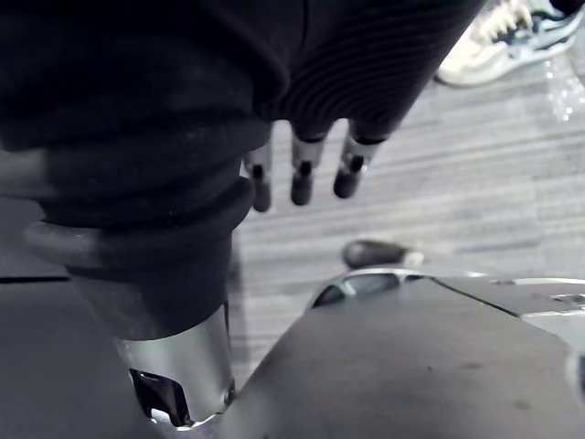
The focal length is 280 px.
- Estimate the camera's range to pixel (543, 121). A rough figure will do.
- It's about 0.50 meters away.
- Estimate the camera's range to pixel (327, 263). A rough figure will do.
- It's about 0.57 meters away.
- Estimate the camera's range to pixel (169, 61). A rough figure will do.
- It's about 0.04 meters away.
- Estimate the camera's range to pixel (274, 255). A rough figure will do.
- It's about 0.60 meters away.
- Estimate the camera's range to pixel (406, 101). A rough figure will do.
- It's about 0.09 meters away.
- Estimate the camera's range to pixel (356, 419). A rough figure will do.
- It's about 0.08 meters away.
